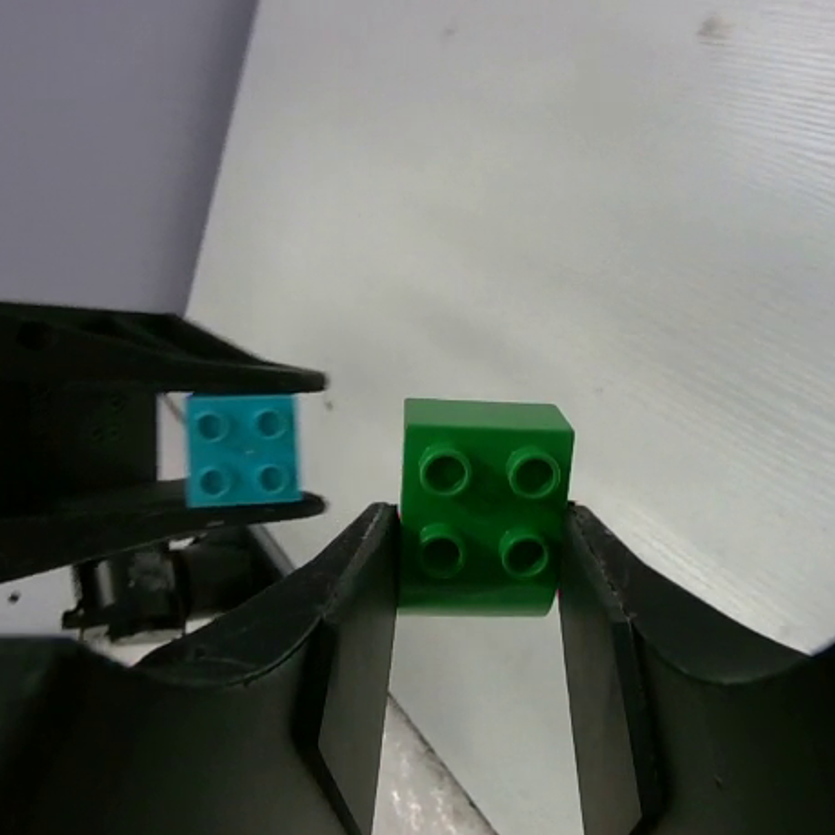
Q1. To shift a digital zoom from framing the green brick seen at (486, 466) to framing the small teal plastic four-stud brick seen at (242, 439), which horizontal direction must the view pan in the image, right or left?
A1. Left

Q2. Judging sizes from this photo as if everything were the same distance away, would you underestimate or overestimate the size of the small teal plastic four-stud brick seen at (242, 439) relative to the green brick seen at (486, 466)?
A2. Underestimate

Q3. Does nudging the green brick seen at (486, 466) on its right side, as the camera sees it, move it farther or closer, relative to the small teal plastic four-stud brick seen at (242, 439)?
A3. Closer

